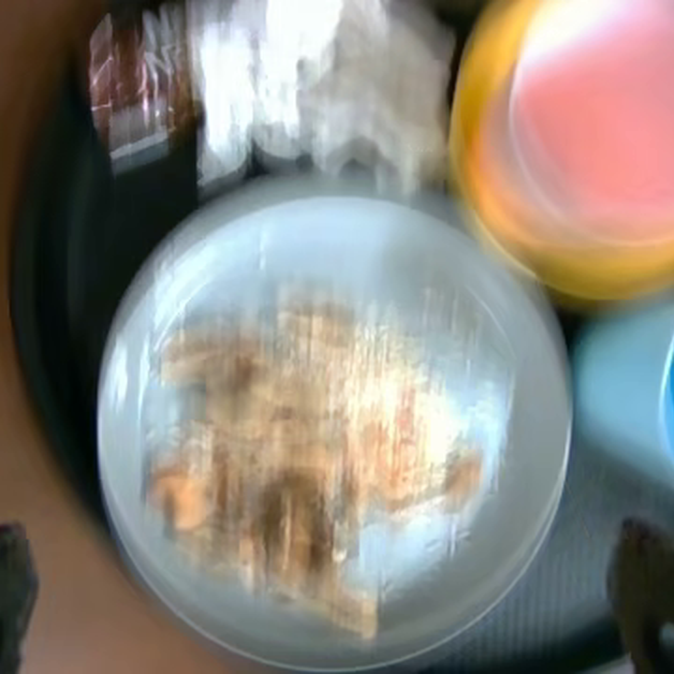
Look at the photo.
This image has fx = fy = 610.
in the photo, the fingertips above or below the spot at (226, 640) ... Above.
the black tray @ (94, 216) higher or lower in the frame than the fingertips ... Higher.
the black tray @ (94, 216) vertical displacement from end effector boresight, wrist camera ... 0.3 inches up.
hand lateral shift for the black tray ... 3.8 inches to the left.
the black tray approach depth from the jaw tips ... 7.0 inches.
